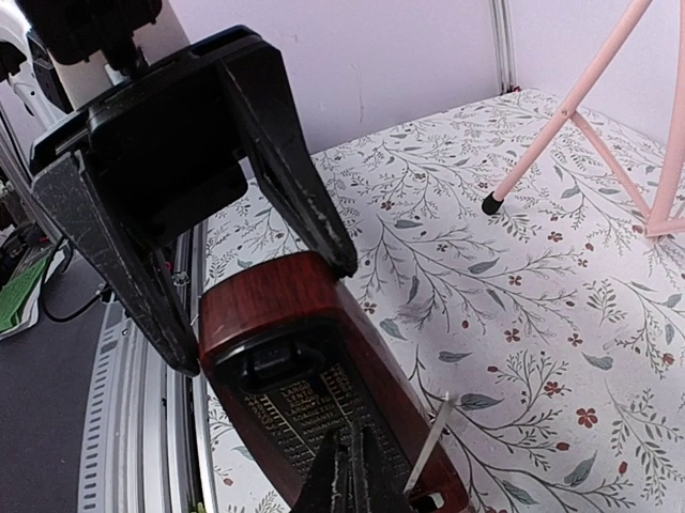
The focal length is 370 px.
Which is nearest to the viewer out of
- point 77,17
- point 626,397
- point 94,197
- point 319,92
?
point 77,17

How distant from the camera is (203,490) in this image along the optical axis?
23.2 centimetres

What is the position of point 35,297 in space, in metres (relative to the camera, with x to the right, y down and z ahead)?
(-0.551, 0.078, 0.488)

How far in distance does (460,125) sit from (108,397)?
0.65 meters

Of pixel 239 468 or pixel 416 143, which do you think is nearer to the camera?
pixel 239 468

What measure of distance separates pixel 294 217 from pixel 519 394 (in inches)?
8.45

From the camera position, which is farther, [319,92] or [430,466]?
[319,92]

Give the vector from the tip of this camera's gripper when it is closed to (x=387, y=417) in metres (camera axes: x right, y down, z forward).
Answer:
(0.012, -0.002, 0.011)

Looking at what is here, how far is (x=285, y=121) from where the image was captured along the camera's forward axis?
0.334 ft

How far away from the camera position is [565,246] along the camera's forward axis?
324 mm

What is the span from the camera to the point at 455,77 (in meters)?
0.69

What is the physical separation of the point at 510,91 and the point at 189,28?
2.235 feet

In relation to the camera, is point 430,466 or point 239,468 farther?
point 239,468

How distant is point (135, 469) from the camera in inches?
9.84

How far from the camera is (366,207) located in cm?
46.2

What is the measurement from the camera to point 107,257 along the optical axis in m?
0.09

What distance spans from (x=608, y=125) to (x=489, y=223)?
35.7 cm

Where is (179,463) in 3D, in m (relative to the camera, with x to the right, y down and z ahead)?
(-0.140, 0.178, 0.254)

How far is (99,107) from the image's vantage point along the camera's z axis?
0.328 ft

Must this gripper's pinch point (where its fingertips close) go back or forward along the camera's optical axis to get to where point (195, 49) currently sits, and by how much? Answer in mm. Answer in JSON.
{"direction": "forward", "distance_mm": 20}

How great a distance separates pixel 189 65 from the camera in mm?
106

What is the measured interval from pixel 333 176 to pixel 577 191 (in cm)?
34.7

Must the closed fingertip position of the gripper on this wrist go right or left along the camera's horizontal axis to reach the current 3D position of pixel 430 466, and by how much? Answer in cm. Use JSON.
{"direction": "right", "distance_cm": 3.6}

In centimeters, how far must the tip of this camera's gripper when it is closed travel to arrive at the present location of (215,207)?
11.0

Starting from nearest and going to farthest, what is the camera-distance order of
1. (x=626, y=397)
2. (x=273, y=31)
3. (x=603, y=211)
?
(x=626, y=397), (x=603, y=211), (x=273, y=31)

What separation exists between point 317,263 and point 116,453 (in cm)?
32.9

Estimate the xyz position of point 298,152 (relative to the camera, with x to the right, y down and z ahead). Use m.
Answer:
(-0.013, -0.029, 0.100)
